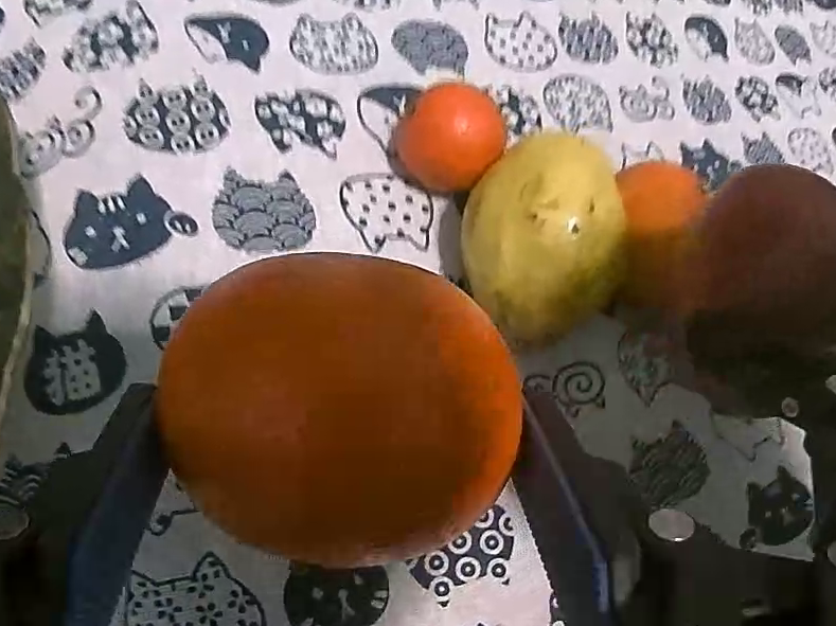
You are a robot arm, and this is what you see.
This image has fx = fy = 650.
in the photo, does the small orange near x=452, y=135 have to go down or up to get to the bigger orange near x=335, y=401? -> Down
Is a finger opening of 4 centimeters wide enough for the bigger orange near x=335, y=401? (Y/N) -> N
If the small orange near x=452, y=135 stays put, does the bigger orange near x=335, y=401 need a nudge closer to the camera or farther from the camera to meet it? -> Farther
